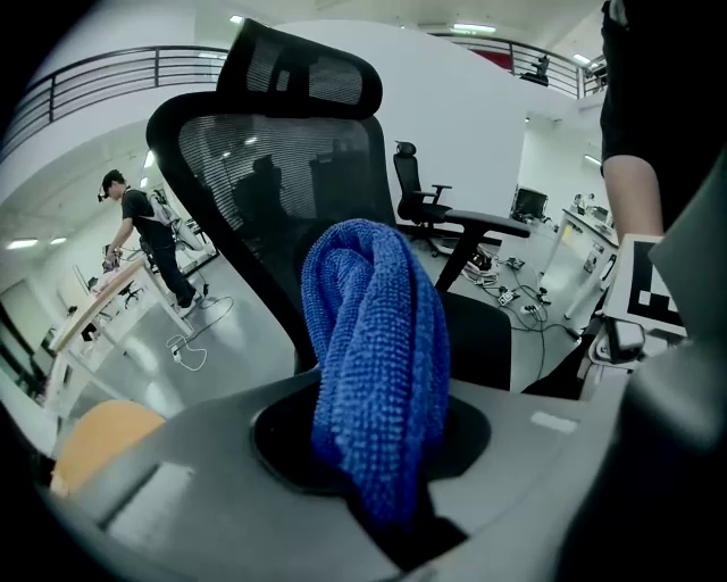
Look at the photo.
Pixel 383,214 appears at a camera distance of 44.4 cm.
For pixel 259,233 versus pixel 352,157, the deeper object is pixel 352,157.
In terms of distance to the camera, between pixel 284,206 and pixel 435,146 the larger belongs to pixel 435,146.
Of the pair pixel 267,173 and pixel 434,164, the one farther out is pixel 434,164.
